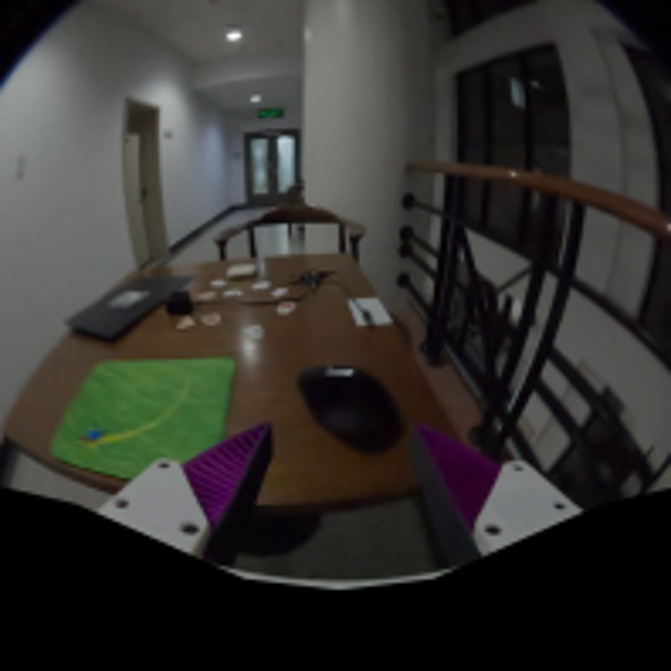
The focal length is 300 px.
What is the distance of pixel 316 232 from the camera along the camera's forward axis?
178.5 centimetres

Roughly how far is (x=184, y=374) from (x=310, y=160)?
1613 mm

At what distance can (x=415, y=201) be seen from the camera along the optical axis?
1.449 meters

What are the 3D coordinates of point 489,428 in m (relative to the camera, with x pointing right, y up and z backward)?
(0.526, -0.326, -0.884)

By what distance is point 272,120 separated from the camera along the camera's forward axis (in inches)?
195.80

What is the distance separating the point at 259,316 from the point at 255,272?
22.8 centimetres

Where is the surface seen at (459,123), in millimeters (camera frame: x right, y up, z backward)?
(2215, 3758, -3932)

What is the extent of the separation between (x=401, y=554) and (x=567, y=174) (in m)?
4.014

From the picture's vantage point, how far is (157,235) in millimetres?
3065

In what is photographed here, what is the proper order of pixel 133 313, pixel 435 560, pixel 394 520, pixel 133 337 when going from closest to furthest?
pixel 133 337 < pixel 133 313 < pixel 435 560 < pixel 394 520

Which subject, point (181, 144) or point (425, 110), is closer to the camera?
point (425, 110)

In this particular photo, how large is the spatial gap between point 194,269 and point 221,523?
79.4cm

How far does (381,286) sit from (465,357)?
76.5cm

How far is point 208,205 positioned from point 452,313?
4854 millimetres

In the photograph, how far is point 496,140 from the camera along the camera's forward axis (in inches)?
136.07

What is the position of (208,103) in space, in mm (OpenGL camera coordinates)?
(-2221, 3943, -3518)

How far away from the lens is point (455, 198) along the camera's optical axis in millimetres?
973

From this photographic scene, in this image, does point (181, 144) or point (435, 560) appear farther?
point (181, 144)

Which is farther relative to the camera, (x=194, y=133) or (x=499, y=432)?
(x=194, y=133)

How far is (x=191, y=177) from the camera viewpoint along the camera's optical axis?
11.948ft

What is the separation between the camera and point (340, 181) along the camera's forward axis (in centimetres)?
146.0

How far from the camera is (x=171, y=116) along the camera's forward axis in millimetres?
2521

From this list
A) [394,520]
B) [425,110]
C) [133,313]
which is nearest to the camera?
[133,313]
